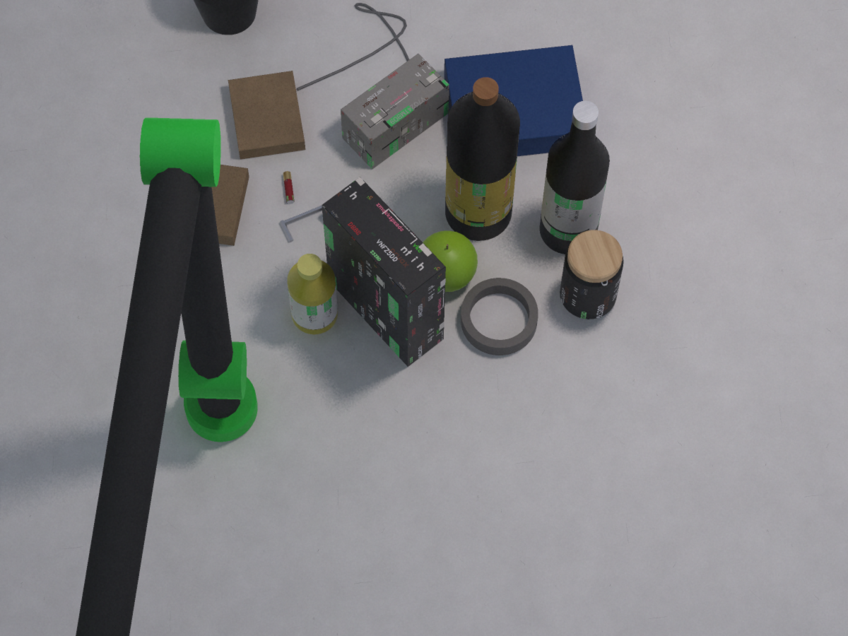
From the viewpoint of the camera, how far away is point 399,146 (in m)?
2.735

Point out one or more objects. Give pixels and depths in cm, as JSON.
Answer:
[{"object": "box", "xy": [230, 201], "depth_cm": 268.0}]

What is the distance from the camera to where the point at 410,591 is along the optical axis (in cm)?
248.8

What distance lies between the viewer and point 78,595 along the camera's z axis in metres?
2.485

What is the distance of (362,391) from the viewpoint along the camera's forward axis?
2.597 metres

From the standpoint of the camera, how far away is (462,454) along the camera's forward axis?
2.562m

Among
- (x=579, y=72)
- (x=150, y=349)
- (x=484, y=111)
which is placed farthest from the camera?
(x=579, y=72)

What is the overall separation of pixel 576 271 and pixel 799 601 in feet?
1.582

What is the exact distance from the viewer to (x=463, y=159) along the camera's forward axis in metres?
2.503

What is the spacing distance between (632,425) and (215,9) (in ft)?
2.562

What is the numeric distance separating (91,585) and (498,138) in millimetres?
767

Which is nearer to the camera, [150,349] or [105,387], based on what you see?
[150,349]

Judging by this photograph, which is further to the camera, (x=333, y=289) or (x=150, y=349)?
(x=333, y=289)

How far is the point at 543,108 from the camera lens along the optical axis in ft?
8.912

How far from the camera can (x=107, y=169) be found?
2728mm

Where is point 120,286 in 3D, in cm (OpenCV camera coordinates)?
(-39.1, -4.1, 265.7)

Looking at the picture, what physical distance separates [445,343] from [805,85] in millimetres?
620

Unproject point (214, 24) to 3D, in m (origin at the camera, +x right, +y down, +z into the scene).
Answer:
(-0.284, -0.397, 2.788)
